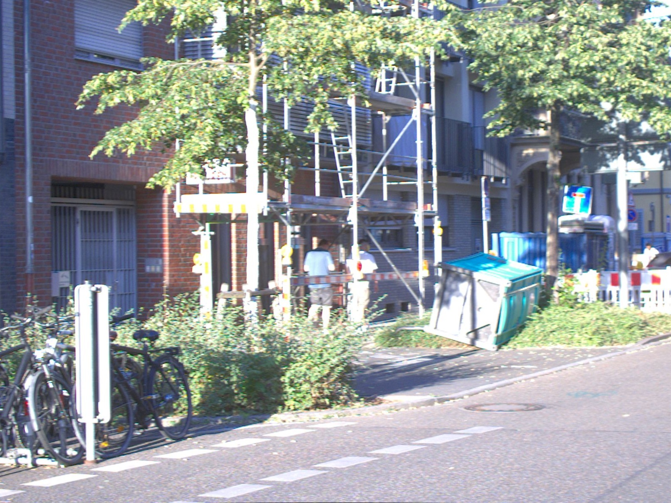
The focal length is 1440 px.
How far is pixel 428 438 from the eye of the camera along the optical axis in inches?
467

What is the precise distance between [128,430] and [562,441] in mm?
3492

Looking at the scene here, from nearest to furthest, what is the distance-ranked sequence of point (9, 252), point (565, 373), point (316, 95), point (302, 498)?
point (302, 498) → point (316, 95) → point (565, 373) → point (9, 252)

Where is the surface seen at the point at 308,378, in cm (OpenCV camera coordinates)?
(-25, 119, 1355)

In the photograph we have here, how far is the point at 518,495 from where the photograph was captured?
8.75 metres

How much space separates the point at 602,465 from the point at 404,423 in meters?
3.33

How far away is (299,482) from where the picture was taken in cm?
955

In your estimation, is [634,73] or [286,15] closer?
[286,15]

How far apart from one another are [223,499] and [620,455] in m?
3.13

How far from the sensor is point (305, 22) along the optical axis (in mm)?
14290

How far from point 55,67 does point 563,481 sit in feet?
43.3

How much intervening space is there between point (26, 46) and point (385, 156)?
37.9 ft

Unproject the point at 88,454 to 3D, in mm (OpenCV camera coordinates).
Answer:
(-1797, 1465, 10437)

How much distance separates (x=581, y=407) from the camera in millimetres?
14240

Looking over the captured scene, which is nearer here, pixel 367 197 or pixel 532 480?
pixel 532 480

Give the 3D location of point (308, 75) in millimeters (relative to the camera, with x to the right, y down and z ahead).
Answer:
(-290, -1879, 15417)

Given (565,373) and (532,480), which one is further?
(565,373)

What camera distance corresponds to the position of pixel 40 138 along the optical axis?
791 inches

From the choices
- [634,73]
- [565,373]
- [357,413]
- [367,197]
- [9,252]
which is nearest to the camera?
[357,413]

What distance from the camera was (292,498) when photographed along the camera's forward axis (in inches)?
351

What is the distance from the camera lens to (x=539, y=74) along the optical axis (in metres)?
22.8

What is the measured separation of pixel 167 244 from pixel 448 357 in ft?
17.7

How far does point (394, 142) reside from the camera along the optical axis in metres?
30.2
